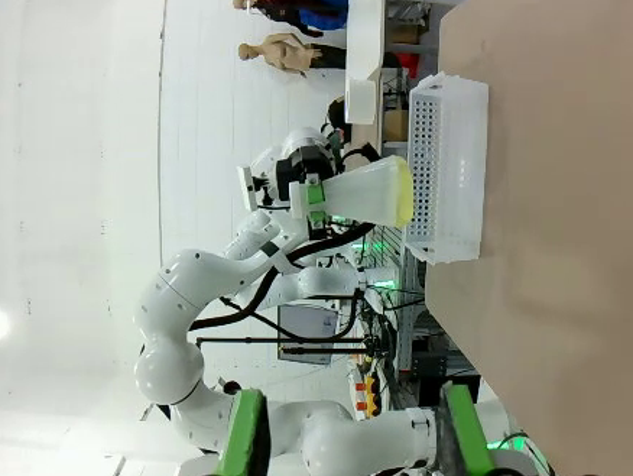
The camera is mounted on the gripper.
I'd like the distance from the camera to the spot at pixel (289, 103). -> ~4.07 m
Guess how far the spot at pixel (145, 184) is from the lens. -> ~3.98 m
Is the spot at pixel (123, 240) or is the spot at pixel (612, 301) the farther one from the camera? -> the spot at pixel (123, 240)
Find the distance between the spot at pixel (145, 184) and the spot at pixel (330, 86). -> ~1.67 m
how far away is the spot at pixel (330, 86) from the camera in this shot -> ~4.11 m
